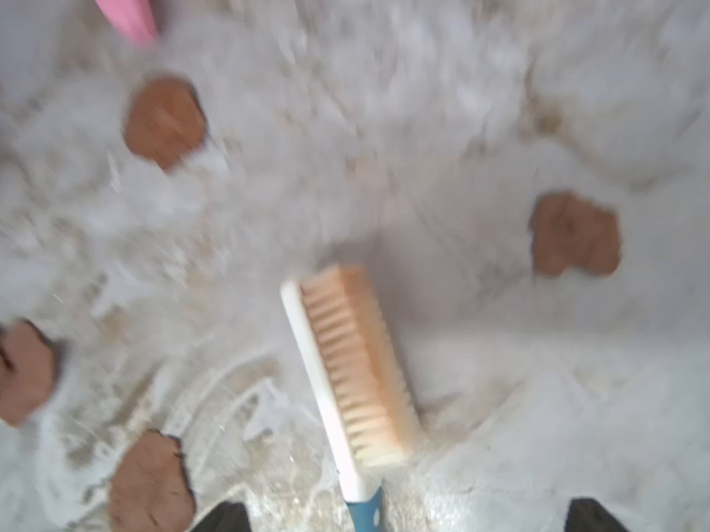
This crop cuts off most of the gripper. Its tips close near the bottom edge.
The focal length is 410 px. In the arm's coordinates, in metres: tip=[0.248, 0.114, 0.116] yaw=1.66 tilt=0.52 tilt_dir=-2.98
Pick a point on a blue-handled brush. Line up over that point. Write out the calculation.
Blue-handled brush: pixel (358, 367)
Where the gripper would land: (420, 421)
Gap right in the picture: about -0.025 m
Gap up in the picture: about 0.024 m
Picture right, in the arm's axes = (cos(yaw), sin(yaw)) = (cos(1.66), sin(1.66)) = (-0.089, 0.996)
Picture up, in the arm's axes = (-sin(yaw), cos(yaw)) = (-0.996, -0.089)
Move = gap right * picture right + gap up * picture up = -0.025 * (-0.089, 0.996) + 0.024 * (-0.996, -0.089) = (-0.022, -0.027) m
Goal = tip + move = (0.248, 0.114) + (-0.022, -0.027) = (0.226, 0.087) m
Distance to move = sqrt((-0.022)^2 + (-0.027)^2) = 0.035 m
Lined up before moving (within 0.02 m)? 0.035 >= 0.02, so no
